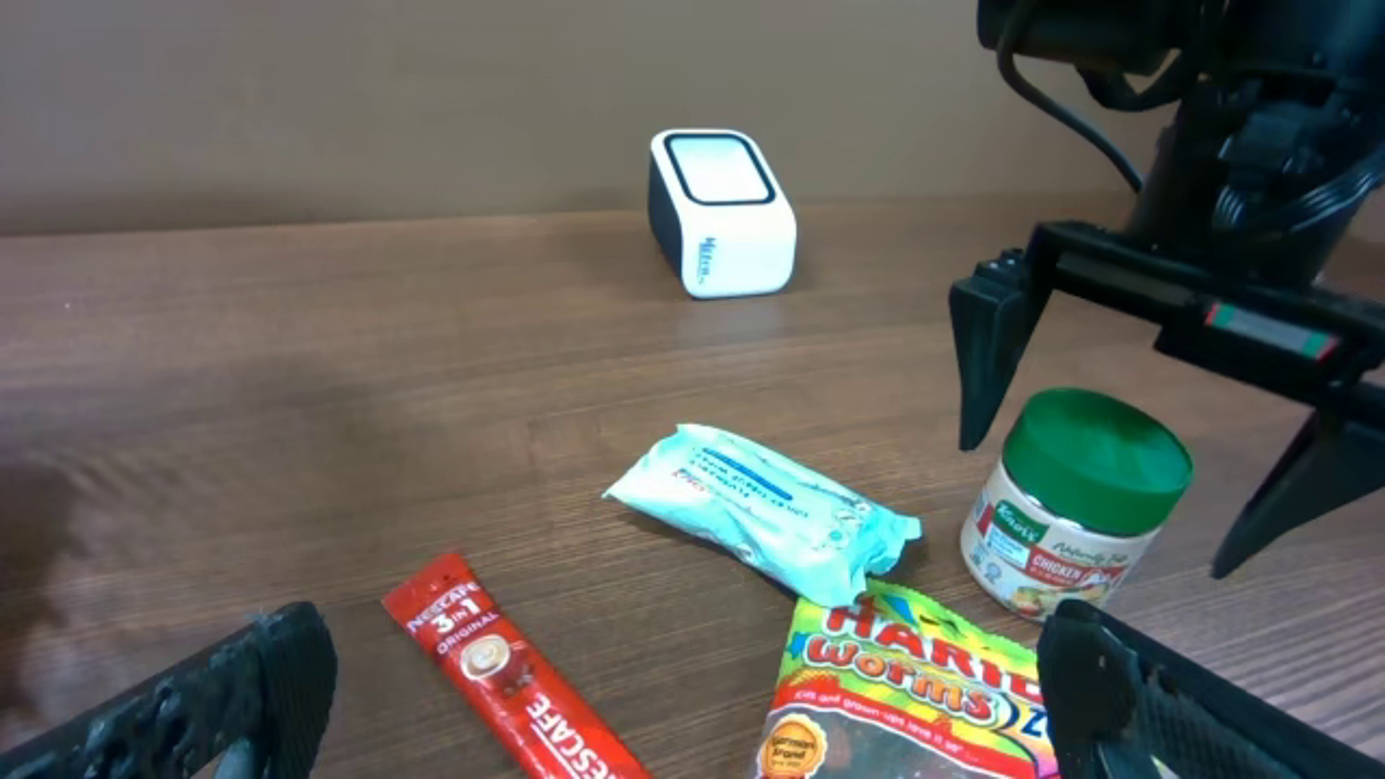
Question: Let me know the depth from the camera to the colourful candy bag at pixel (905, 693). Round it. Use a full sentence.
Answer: From the lens, the colourful candy bag at pixel (905, 693) is about 24 centimeters away.

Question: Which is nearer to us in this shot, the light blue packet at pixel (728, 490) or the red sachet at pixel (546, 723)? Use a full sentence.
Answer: In the depth comparison of the light blue packet at pixel (728, 490) and the red sachet at pixel (546, 723), the closer one is the red sachet.

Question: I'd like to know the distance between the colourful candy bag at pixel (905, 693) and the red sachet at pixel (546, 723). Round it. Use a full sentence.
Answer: The segment joining the colourful candy bag at pixel (905, 693) and the red sachet at pixel (546, 723) has a length of 13 centimeters.

